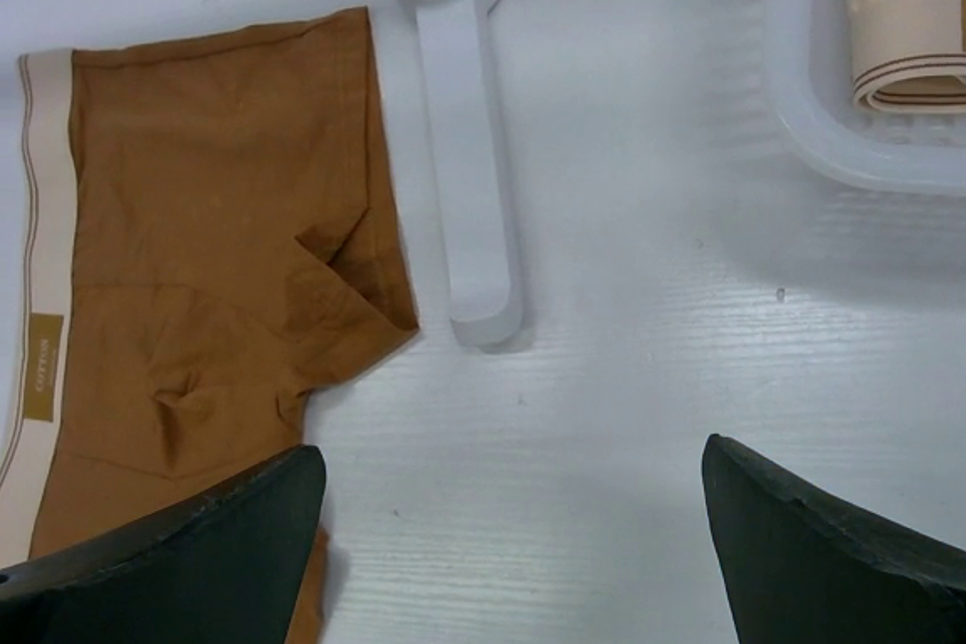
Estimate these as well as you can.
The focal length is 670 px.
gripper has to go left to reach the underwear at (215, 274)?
yes

